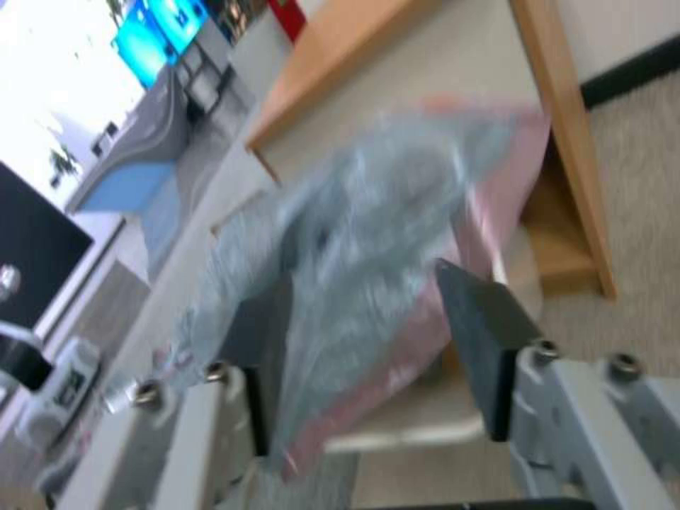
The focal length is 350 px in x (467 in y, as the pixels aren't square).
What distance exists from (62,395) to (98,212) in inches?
163.76

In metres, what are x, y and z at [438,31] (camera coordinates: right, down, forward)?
(0.102, -0.175, 0.355)

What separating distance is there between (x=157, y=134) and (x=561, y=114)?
21.131ft

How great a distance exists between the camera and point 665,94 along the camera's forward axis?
60.3cm

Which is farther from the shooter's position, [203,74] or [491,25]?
[203,74]

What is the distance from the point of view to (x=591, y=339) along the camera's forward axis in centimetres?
49.8

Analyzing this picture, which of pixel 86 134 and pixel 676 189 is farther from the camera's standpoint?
pixel 86 134

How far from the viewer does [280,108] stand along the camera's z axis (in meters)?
0.47

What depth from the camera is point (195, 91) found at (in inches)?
242.42

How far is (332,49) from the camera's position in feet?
1.45

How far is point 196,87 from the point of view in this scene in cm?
614.7

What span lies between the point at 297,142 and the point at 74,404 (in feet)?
8.39

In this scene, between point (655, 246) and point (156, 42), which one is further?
point (156, 42)

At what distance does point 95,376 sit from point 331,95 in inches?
104.99

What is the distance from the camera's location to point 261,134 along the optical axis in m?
0.50

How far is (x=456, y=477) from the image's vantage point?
0.53 m

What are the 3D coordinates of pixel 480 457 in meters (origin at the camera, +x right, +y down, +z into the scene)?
(0.214, 0.231, 0.519)
